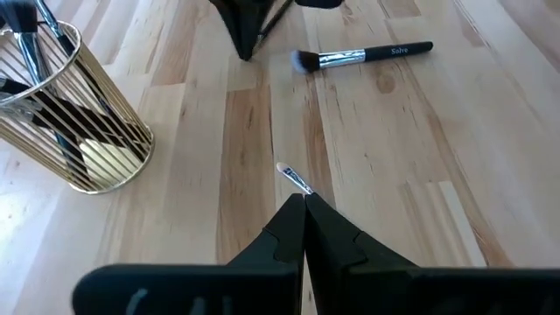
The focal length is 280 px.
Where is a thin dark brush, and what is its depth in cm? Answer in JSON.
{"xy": [304, 58], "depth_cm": 27.6}
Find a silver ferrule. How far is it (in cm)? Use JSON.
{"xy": [339, 58], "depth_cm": 27.8}
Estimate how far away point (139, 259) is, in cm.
19.6
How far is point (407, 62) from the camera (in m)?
0.279
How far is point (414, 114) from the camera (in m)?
0.243
